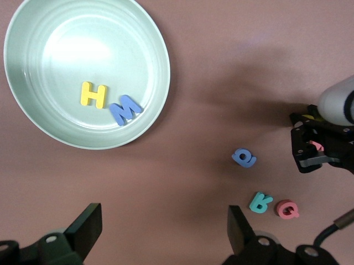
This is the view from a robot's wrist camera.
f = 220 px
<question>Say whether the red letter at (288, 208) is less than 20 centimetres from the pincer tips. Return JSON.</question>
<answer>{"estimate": false}</answer>
